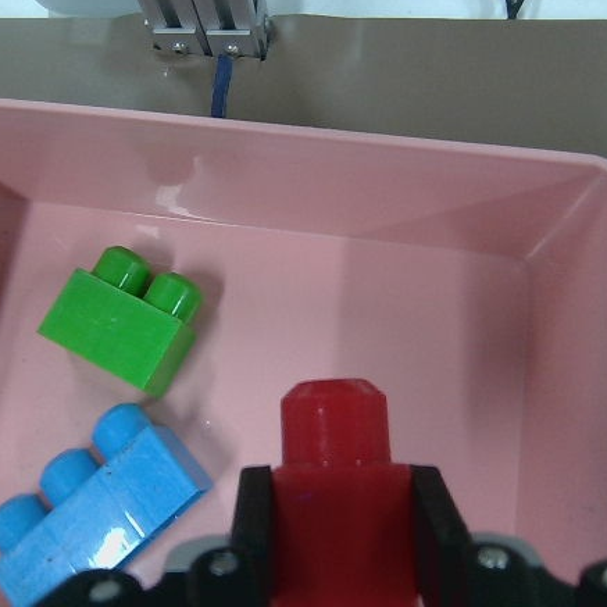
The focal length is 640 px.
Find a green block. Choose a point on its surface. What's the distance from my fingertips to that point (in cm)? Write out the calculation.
Where the fingertips would meet: pixel (340, 510), depth ≈ 16.0 cm
Green block: pixel (139, 336), depth ≈ 31.7 cm
Ahead = object depth − fingertip depth = 31.7 − 16.0 = 15.7 cm
Right of the fingertips ≈ -8.9 cm
Down from the fingertips ≈ -2.7 cm
Distance = √(ahead² + right² + down²) = √(15.7² + (-8.9)² + (-2.7)²) = 18.2 cm
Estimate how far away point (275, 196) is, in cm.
31.6
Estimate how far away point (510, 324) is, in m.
0.33
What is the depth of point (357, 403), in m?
0.15
